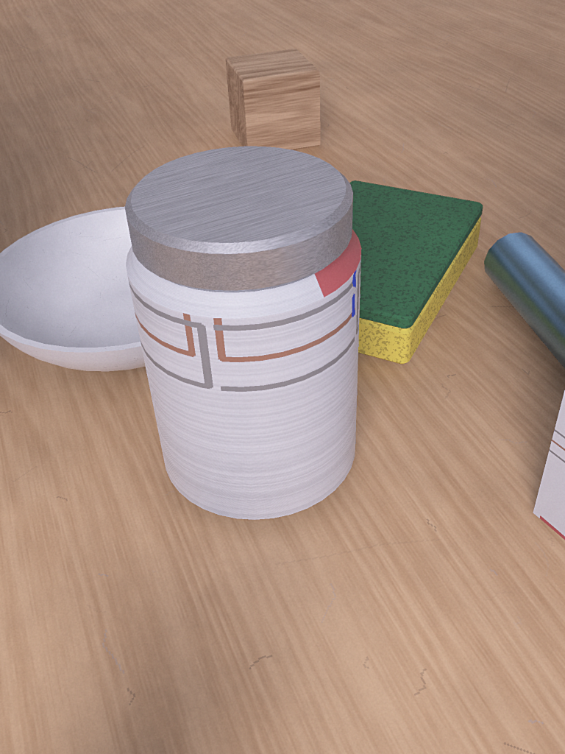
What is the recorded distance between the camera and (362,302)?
1.037ft

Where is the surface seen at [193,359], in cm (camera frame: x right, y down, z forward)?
(-2.5, -0.5, 21.4)

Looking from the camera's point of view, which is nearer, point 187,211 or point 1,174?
point 187,211

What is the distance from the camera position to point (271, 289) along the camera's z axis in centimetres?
20.3

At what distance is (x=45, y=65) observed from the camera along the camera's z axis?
666 mm

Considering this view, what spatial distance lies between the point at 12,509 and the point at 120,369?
6.9 cm

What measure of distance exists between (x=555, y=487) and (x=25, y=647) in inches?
6.75

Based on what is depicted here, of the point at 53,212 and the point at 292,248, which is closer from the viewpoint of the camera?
the point at 292,248

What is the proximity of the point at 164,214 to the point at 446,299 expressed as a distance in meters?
0.190

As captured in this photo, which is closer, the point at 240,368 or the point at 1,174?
the point at 240,368

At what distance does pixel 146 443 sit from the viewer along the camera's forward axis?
29.2 centimetres

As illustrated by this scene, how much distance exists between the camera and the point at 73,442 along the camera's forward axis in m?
0.295

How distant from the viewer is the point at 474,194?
17.41 inches

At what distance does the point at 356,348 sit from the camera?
0.788ft

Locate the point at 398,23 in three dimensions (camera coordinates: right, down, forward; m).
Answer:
(0.110, -0.336, 0.721)

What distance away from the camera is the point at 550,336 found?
0.310m

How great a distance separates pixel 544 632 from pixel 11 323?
0.242 m
